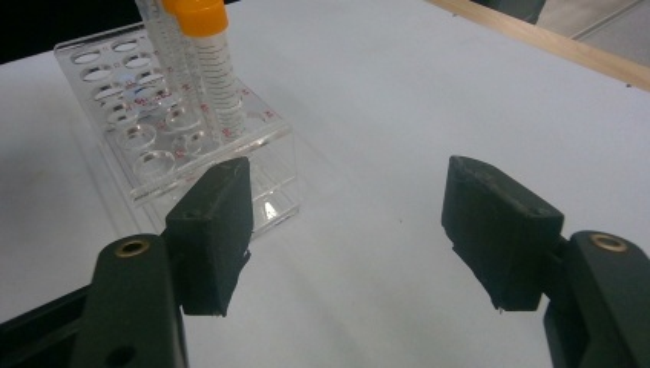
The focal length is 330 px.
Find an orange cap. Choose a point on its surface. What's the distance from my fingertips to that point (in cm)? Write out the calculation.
Where the fingertips would meet: pixel (350, 209), depth ≈ 11.2 cm
Orange cap: pixel (201, 17), depth ≈ 13.5 cm
Ahead = object depth - fingertip depth = 13.5 - 11.2 = 2.3 cm
Right of the fingertips ≈ -5.9 cm
Down from the fingertips ≈ -7.7 cm
Straight-line distance = √(ahead² + right² + down²) = √(2.3² + (-5.9)² + (-7.7)²) = 10.0 cm
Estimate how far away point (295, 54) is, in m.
0.342
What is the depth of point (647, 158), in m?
0.250
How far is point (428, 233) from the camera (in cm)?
20.6
